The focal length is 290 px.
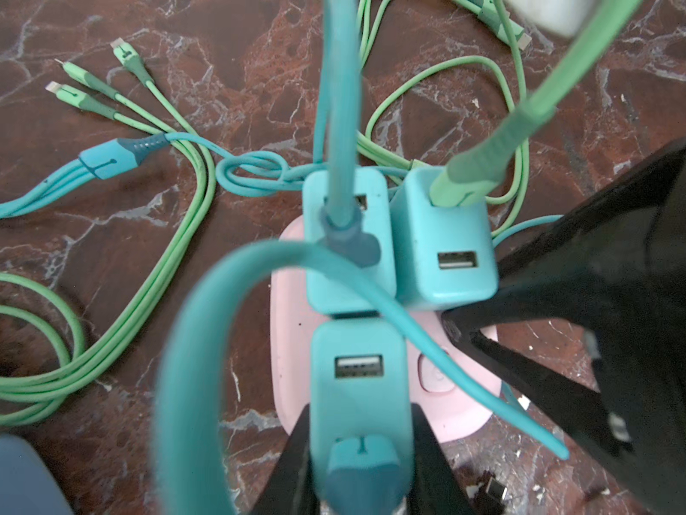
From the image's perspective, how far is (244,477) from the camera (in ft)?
0.465

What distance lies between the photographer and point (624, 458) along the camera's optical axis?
0.063m

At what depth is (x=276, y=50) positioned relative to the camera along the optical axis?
0.627ft

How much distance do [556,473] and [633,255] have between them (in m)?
0.147

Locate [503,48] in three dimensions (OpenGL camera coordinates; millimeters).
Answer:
(111, 134, -189)

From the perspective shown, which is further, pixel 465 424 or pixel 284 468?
pixel 465 424

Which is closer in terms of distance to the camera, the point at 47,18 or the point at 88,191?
the point at 88,191

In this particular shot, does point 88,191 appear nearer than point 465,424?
No

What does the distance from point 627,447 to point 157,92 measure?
25.0cm

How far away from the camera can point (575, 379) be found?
0.475 feet

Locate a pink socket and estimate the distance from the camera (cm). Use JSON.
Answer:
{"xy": [435, 383], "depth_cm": 11.6}

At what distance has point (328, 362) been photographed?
0.243ft

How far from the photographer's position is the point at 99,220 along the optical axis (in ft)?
0.558

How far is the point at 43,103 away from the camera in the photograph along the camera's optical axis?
18.6cm

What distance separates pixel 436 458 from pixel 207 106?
20.4 centimetres

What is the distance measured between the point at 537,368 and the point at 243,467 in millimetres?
136

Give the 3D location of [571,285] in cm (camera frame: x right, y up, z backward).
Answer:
(4.8, -0.5, -5.7)

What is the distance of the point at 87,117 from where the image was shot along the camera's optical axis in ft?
0.602
